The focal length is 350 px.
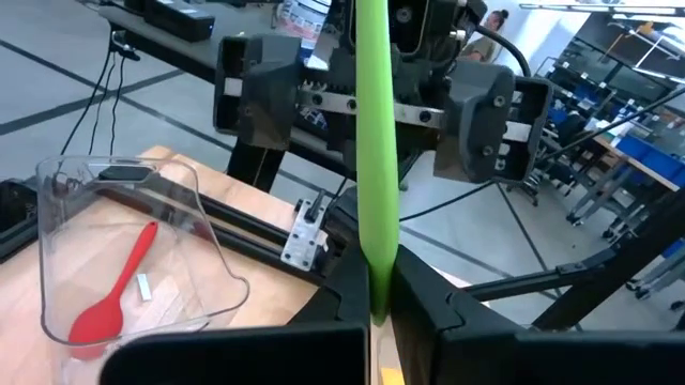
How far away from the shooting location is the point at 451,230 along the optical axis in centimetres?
279.7

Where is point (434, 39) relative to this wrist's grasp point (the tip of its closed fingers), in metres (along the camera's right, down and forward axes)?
(0.044, -0.114, 0.100)

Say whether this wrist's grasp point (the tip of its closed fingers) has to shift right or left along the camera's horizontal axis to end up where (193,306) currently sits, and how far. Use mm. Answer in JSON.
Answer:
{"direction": "left", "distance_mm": 200}

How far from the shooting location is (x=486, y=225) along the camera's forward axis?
315.1 centimetres

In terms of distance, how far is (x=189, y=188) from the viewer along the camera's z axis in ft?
1.85

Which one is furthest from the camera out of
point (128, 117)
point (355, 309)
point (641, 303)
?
point (641, 303)

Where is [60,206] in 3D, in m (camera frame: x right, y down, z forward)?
(-0.363, 0.014, 0.436)

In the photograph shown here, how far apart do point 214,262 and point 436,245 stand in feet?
7.21

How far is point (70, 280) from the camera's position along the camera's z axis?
0.39m

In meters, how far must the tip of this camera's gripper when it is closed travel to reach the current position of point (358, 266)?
0.02

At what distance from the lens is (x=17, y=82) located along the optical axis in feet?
6.59

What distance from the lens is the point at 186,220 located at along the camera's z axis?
525mm

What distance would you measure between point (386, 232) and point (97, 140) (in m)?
2.27

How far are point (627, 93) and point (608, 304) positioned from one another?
288.6cm

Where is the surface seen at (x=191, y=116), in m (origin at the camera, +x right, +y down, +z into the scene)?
(-1.139, -0.591, 2.545)

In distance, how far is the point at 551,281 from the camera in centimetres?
50.4

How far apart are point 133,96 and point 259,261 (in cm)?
245.4

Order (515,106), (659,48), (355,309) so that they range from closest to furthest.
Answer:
(355,309) → (515,106) → (659,48)

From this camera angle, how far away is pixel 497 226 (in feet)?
10.60

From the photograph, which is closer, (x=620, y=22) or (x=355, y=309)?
(x=355, y=309)

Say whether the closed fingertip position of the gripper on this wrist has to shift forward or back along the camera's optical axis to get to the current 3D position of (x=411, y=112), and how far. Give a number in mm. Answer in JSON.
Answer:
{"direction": "forward", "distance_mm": 81}

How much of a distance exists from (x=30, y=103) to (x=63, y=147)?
45.5 centimetres

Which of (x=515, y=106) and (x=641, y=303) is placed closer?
(x=515, y=106)

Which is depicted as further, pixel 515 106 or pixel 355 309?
pixel 515 106

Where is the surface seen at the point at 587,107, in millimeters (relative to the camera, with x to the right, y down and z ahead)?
(3164, -1160, 4492)

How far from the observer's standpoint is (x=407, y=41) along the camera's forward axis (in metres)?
0.21

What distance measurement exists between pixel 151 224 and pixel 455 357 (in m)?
0.54
